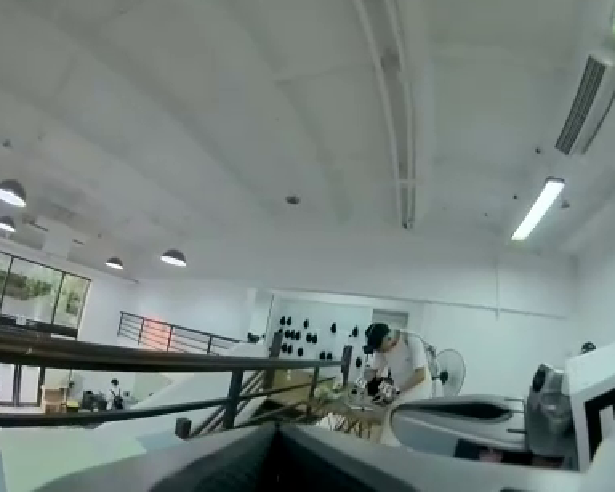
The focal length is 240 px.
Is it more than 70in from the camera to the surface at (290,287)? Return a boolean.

True

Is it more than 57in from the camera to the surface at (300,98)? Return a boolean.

True

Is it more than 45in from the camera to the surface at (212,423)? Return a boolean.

True

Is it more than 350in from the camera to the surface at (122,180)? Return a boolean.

False

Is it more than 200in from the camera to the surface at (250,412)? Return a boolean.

False

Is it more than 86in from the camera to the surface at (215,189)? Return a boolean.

True

